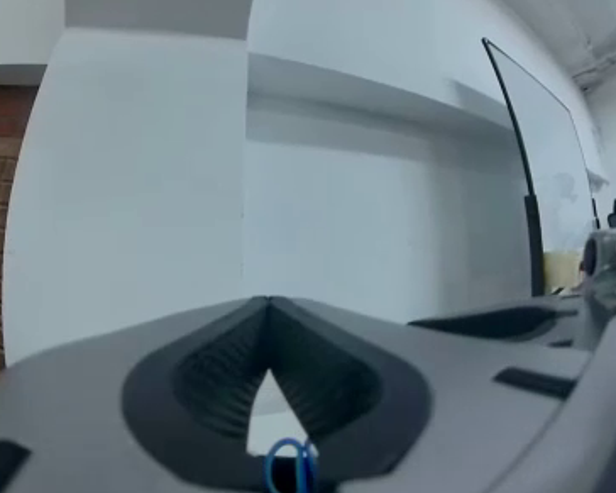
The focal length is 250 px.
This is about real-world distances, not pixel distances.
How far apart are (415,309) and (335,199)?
45.1 cm

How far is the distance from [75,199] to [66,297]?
156 mm

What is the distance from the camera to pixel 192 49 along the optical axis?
1.177 ft

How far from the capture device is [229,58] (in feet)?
1.28

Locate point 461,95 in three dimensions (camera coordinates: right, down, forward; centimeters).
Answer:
(57.7, -50.2, 75.5)

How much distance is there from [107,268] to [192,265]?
5.24 inches

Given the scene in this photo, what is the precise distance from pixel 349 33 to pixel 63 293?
889mm

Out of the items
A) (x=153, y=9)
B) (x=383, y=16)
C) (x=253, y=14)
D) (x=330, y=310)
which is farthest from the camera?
(x=383, y=16)

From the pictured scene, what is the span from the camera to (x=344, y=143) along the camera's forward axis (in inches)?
28.20

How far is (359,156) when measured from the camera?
2.425ft

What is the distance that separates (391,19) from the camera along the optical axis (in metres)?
0.64

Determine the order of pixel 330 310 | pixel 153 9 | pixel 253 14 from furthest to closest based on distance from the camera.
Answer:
pixel 253 14, pixel 153 9, pixel 330 310

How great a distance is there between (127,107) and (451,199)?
1.05 meters

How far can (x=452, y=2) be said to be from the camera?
2.921 ft

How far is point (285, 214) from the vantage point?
640mm

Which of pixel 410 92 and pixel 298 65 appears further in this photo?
pixel 410 92

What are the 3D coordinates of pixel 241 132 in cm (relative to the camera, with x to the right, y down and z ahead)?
(-11.7, -19.8, 40.7)

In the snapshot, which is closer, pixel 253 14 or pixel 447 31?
pixel 253 14

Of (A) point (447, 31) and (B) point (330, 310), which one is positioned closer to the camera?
(B) point (330, 310)

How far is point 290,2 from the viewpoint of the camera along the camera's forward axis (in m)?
0.47

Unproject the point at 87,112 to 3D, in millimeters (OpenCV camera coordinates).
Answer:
(-376, -205, 294)

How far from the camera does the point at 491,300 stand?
3.432 feet

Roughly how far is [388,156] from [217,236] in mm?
631
